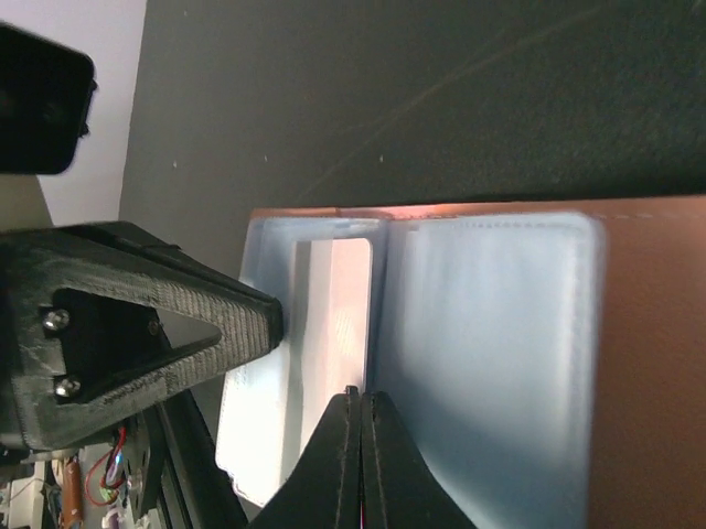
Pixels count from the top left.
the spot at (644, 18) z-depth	2.7 inches
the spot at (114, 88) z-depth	21.0 inches
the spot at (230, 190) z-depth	8.4 inches
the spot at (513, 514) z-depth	3.1 inches
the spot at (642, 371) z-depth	2.6 inches
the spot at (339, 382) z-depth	4.6 inches
